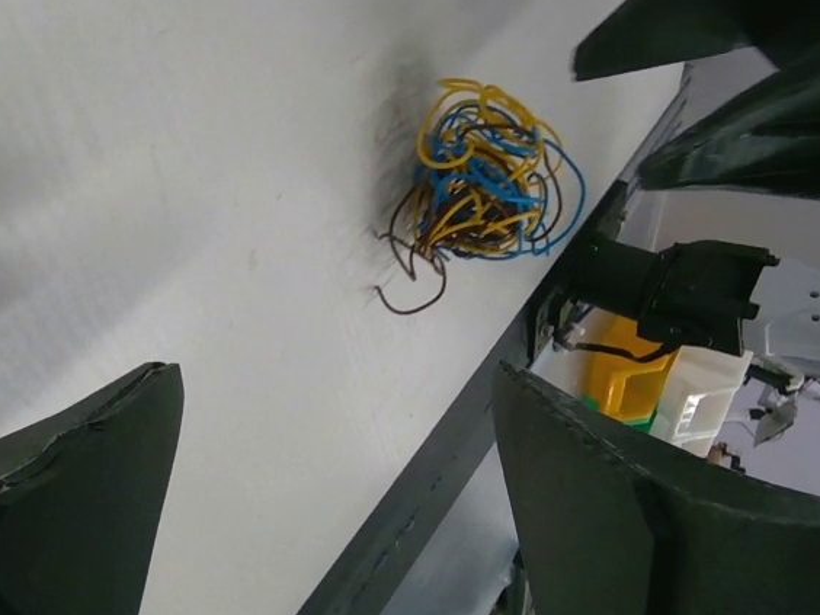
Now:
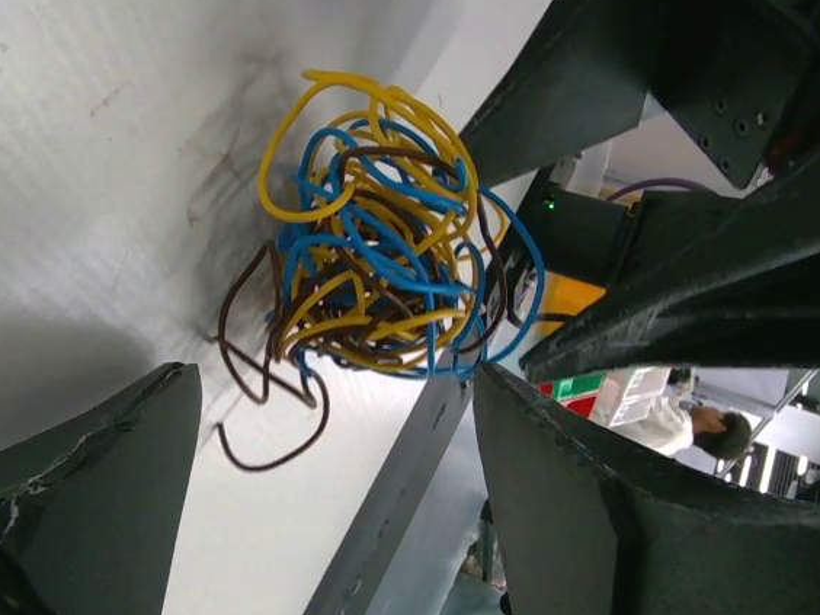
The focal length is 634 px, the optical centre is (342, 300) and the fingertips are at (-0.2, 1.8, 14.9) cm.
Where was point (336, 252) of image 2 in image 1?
[464, 183]
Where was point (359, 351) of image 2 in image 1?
[475, 242]
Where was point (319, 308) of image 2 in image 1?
[452, 218]
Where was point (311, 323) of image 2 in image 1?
[447, 227]
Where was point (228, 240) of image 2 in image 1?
[388, 178]
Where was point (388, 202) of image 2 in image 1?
[492, 154]
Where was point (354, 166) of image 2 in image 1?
[471, 135]
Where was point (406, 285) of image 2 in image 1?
[505, 198]
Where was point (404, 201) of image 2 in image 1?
[501, 153]
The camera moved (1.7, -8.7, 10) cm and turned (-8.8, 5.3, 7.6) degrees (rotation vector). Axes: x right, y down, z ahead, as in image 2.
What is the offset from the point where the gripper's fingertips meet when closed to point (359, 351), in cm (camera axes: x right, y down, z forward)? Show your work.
Same point in image 1: (475, 242)
Lens distortion: small
Corrected for the turn = (475, 242) rotated by (8.8, -5.3, -7.6) degrees = (402, 130)
Shift in y = 130 - 351 = -221 px
Pixels from centre = 130 - 300 = -170 px
Depth = (focal length * move down - pixels from centre * move ahead) / shift = (634 * (-8.7) - (-170) * 10) / (-221) = (-5515.8 - (-1700)) / (-221) = -3815.8 / (-221) = 17.3 cm
Right of the camera = (x - centre x) * depth / focal length = (359 - 342) * 17.3 / 634 = 0.5 cm
Down from the camera = (y - centre y) * depth / focal length = (351 - 300) * 17.3 / 634 = 1.4 cm
Offset = (right, down, depth) - fingertips = (0.5, 1.4, 17.3) - (-0.2, 1.8, 14.9) = (0.7, -0.4, 2.4) cm
If I closed now, would that point be between the fingertips? no
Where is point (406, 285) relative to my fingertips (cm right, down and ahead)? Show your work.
Same point in image 1: (505, 198)
Lens distortion: small
Corrected for the turn = (505, 198) rotated by (8.8, -5.3, -7.6) degrees = (427, 80)
Shift in y = 80 - 285 = -205 px
Pixels from centre = 80 - 300 = -220 px
Depth = (focal length * move down - pixels from centre * move ahead) / shift = (634 * (-8.7) - (-220) * 10) / (-205) = (-5515.8 - (-2200)) / (-205) = -3315.8 / (-205) = 16.2 cm
Right of the camera = (x - centre x) * depth / focal length = (406 - 342) * 16.2 / 634 = 1.6 cm
Down from the camera = (y - centre y) * depth / focal length = (285 - 300) * 16.2 / 634 = -0.4 cm
Offset = (right, down, depth) - fingertips = (1.6, -0.4, 16.2) - (-0.2, 1.8, 14.9) = (1.8, -2.2, 1.3) cm
If I closed now, would that point be between the fingertips? no
